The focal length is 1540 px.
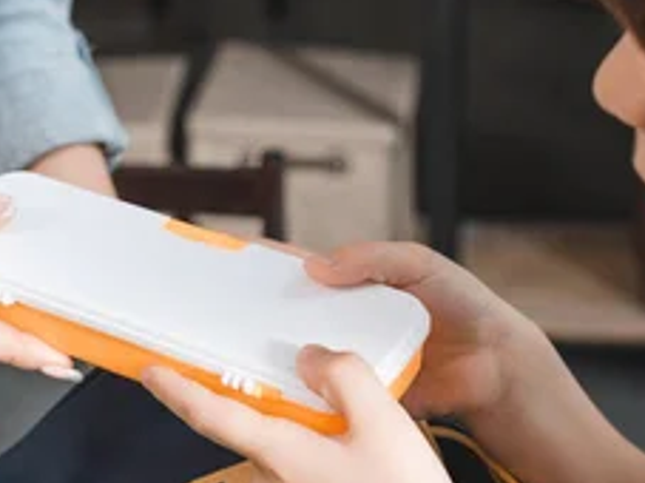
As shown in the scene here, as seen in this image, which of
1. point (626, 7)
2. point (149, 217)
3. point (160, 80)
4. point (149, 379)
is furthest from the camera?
point (160, 80)

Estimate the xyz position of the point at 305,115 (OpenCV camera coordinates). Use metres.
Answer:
(-0.03, -0.19, 2.37)

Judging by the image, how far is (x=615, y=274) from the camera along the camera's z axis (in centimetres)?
259

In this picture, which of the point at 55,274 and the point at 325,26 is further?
the point at 325,26

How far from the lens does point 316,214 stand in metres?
2.42

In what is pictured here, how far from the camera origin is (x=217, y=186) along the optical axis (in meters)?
1.22

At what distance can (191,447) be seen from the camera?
0.78 meters

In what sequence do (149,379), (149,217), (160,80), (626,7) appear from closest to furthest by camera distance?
(626,7)
(149,379)
(149,217)
(160,80)

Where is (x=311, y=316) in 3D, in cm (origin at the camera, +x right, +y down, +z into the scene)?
(-1, 4, 75)

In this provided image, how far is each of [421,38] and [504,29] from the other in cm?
24

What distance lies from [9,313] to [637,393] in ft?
6.01

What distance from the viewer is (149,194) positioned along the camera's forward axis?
123cm

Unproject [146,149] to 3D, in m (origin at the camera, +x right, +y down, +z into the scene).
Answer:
(-0.27, -0.14, 2.34)

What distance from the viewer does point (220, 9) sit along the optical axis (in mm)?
2880

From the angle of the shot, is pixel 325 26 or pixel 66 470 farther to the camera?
pixel 325 26

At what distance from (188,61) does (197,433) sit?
1.94m

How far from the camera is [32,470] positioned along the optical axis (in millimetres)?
781

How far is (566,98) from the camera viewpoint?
3025mm

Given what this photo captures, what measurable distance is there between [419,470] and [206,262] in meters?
0.19

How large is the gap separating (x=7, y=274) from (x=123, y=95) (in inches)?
66.1

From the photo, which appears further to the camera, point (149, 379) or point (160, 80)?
point (160, 80)

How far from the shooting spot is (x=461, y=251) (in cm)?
262

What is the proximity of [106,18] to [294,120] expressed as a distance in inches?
25.2
